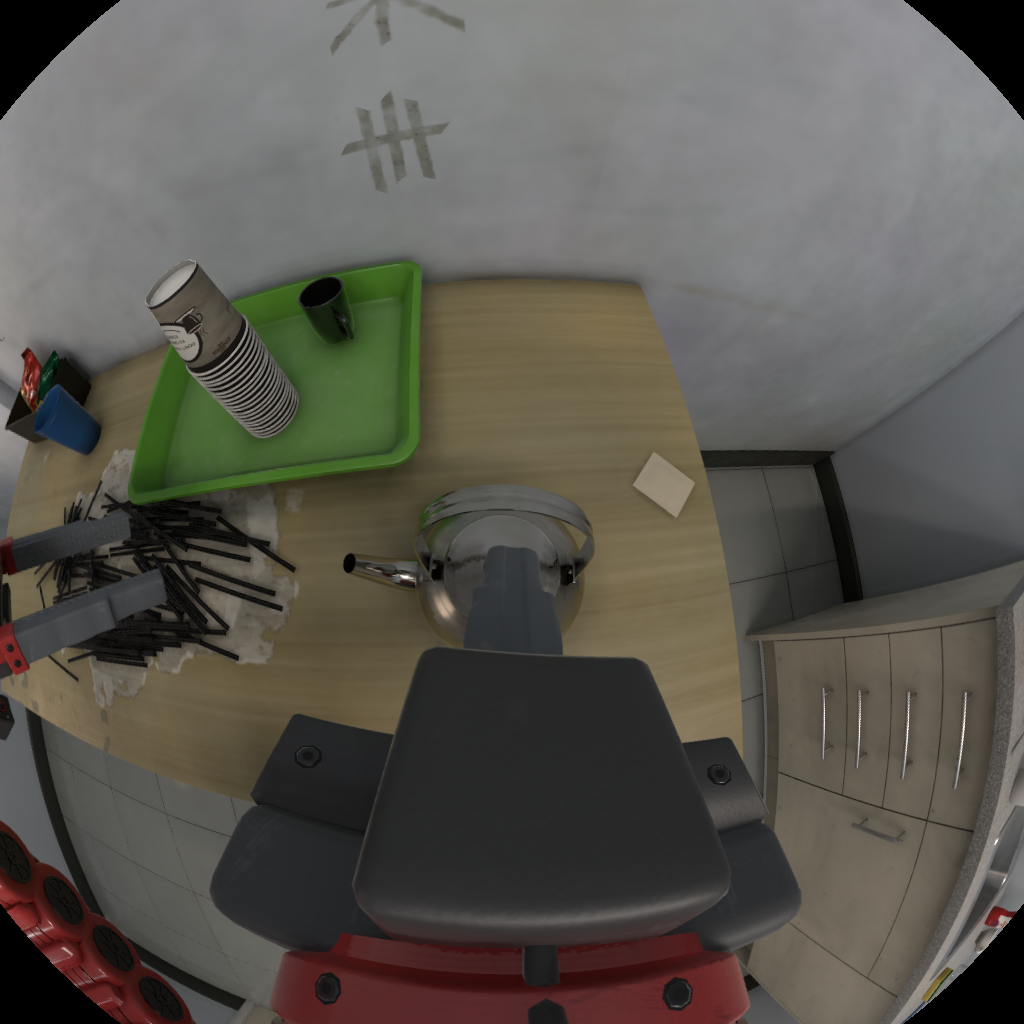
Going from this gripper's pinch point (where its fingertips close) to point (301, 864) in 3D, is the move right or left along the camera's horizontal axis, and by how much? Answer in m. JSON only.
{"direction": "left", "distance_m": 0.026}

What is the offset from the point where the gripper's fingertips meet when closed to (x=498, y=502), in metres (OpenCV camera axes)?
(-0.007, -0.028, 0.035)

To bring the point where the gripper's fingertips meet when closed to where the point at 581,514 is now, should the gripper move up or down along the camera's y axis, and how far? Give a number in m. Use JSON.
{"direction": "up", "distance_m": 0.021}

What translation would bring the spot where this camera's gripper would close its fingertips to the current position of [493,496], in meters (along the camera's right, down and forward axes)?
(-0.010, -0.031, 0.039)

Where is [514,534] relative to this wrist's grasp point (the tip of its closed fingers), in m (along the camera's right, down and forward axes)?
(0.002, -0.007, 0.100)

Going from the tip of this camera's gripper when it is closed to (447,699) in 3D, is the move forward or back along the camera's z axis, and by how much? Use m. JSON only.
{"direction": "back", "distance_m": 0.129}

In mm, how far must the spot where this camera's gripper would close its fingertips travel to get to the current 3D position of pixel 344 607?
242

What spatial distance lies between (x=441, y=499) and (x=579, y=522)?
0.256ft

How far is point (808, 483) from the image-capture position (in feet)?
4.162

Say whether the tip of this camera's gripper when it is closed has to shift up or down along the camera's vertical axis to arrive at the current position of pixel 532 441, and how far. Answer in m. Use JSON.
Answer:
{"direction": "up", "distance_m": 0.096}

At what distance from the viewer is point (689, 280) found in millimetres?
476

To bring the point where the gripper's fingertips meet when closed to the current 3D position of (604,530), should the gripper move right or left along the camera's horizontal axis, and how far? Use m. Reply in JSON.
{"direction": "right", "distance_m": 0.091}

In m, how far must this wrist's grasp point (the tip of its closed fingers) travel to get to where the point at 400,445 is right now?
0.223

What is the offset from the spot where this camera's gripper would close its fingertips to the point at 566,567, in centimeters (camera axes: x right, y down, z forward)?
(3.9, 1.7, 10.7)

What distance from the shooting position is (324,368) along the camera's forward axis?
1.345 ft

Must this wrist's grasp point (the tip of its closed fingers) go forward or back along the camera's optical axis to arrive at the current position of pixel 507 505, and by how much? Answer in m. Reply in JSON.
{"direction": "forward", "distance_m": 0.034}

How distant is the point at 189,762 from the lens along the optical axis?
266mm

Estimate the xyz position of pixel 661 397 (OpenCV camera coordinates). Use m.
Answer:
(0.178, -0.137, 0.426)
